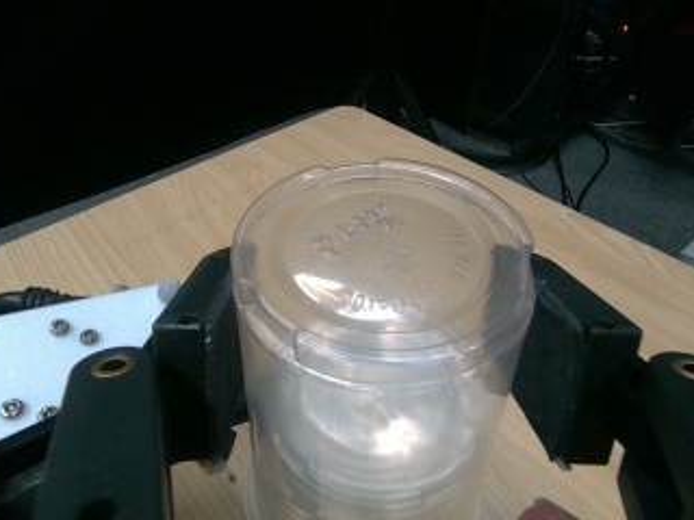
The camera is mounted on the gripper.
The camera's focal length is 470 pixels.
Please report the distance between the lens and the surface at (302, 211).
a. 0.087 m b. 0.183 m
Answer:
a
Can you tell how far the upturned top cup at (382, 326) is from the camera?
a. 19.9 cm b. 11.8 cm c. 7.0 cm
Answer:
c
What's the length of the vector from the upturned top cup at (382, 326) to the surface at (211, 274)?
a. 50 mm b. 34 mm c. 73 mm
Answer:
b
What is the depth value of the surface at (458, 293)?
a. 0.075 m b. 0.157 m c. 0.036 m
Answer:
a
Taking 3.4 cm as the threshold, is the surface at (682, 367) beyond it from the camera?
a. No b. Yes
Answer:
b
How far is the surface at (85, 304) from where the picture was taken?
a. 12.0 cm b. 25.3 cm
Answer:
a
